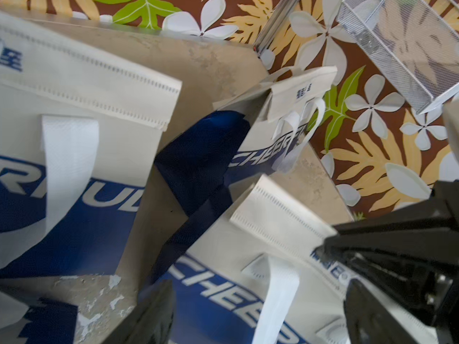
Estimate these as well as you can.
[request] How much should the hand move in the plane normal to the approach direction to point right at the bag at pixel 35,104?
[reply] In the gripper's own frame, pointing the fingers straight at the bag at pixel 35,104 calls for a shift of 12.4 cm left and 5.3 cm up.
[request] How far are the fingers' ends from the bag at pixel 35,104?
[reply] Right now, the bag at pixel 35,104 is 15.1 cm from the gripper tips.
